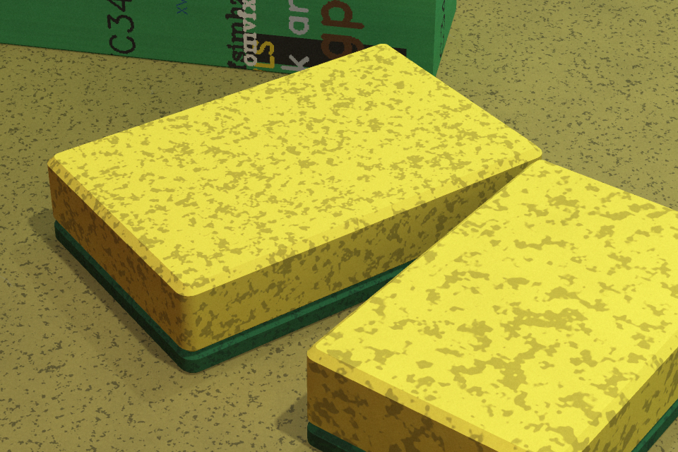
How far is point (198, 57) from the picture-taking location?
534 millimetres

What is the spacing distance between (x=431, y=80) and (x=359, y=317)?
11.5 centimetres

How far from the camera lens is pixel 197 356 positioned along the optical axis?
407 mm

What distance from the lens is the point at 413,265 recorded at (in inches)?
15.67

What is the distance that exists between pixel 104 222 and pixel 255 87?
0.074m

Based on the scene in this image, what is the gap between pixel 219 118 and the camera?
0.458 meters

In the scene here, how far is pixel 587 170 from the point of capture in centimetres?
48.6

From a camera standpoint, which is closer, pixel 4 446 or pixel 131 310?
pixel 4 446

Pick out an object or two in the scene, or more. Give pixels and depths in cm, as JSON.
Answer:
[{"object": "sponge", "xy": [278, 200], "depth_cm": 42.5}]

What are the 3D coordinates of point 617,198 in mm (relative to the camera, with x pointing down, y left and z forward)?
(-7, -71, 423)

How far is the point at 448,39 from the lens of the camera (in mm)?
551

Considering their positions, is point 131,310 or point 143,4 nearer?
point 131,310

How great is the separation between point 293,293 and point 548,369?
0.077 metres

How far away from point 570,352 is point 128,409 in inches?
4.23

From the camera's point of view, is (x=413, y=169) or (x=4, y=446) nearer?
(x=4, y=446)

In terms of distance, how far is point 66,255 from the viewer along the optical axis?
45.0cm

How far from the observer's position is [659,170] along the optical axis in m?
0.487

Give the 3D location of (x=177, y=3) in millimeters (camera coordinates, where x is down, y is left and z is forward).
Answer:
(-71, 51, 524)
